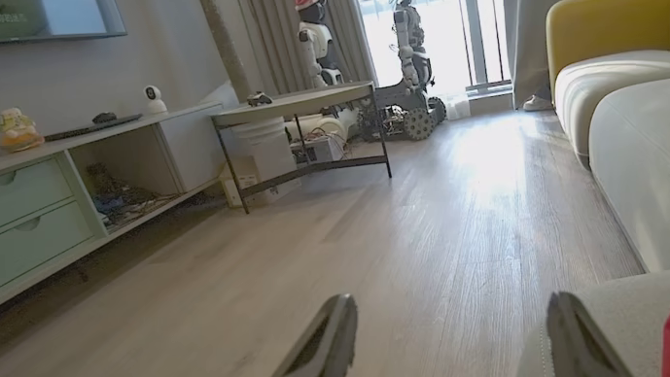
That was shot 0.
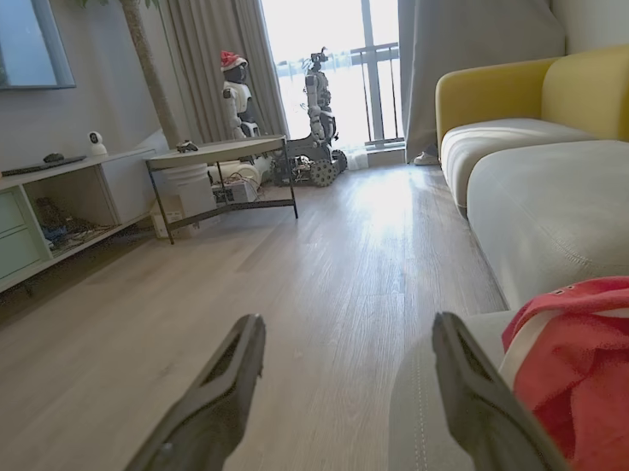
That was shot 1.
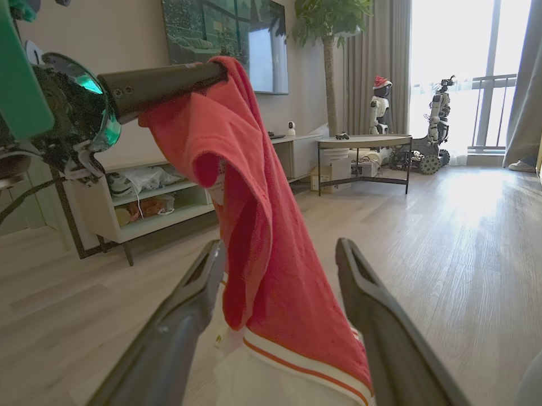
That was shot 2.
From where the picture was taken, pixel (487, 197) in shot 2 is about 2.01 m away.
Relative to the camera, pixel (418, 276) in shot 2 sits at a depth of 1.11 m.
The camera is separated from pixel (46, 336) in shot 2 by 0.94 m.
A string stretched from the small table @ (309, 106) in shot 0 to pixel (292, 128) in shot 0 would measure 0.62 m.
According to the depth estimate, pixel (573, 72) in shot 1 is 1.97 m from the camera.
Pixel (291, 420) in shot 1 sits 0.88 m from the camera.
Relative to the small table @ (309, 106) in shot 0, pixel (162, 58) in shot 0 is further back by 0.60 m.
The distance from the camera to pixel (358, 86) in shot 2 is 3.49 m.
